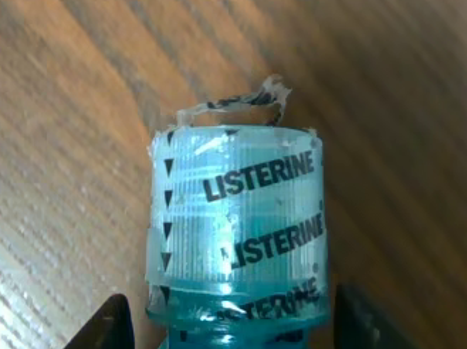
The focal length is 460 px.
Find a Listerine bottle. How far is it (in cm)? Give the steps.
Pixel: (236, 241)
Edge pixels: (146, 273), (327, 273)
Apparent span = 327 - 146 = 181 px
Physical span: about 3.2 cm
Depth = focal length * physical span / apparent span = 460 * 3.2 / 181 = 8.1 cm
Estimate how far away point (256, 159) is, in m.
0.079
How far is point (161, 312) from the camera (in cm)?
7.9
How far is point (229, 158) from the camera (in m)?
0.079
